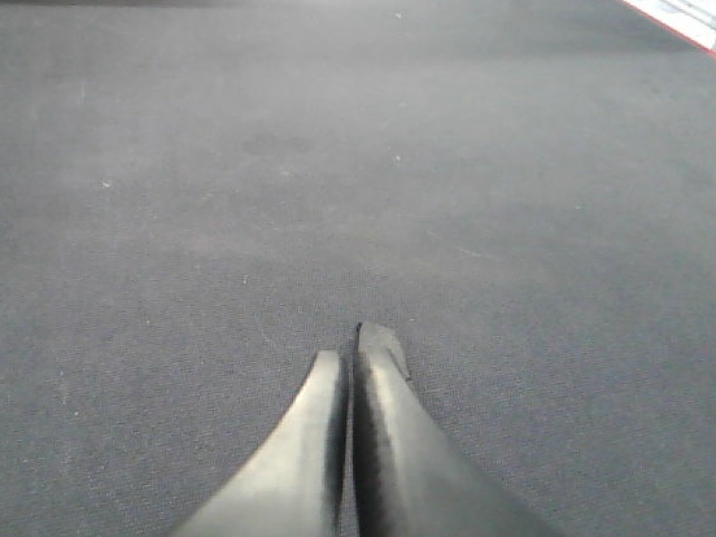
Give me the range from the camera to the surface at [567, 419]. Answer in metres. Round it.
0.43 metres, roughly.
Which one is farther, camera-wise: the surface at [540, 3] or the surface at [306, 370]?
The surface at [540, 3] lies farther out.
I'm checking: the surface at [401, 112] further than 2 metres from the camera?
no
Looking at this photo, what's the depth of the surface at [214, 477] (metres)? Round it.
Looks like 0.37 metres.
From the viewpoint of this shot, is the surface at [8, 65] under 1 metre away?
yes
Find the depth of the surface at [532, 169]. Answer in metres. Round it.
Roughly 0.66 metres.
